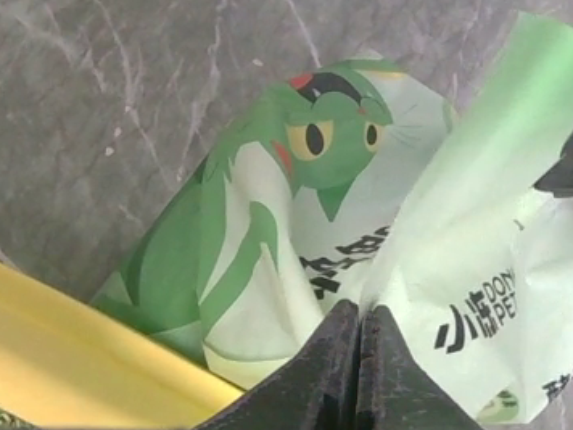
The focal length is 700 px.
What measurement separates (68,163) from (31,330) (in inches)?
5.87

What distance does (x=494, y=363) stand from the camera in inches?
7.19

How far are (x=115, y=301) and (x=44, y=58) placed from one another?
132 millimetres

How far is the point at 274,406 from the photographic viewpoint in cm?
8.9

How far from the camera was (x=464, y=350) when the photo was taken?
17.3 cm

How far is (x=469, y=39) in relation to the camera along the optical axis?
0.434m

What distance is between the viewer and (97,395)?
0.698 feet

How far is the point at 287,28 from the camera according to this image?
0.401m

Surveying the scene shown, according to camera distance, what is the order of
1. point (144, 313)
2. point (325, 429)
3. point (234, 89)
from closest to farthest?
1. point (325, 429)
2. point (144, 313)
3. point (234, 89)

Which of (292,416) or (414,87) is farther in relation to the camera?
(414,87)

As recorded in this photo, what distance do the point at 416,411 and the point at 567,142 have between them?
0.171 metres

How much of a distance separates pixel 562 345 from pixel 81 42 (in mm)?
279

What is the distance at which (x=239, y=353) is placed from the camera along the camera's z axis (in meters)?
0.243

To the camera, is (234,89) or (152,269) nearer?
(152,269)

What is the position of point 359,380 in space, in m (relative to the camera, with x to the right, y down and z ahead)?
(0.011, 0.025, 0.102)

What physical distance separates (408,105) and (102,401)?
0.169 metres

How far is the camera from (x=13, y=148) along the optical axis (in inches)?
13.85

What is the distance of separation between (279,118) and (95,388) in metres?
0.117

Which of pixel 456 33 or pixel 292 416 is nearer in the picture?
pixel 292 416

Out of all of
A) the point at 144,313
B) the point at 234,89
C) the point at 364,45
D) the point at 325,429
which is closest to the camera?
the point at 325,429

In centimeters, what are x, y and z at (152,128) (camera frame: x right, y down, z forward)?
(-6.7, -4.4, 37.1)

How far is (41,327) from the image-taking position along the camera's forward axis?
23.0 centimetres

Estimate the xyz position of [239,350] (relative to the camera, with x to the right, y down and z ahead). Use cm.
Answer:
(-1.5, 4.6, 24.2)
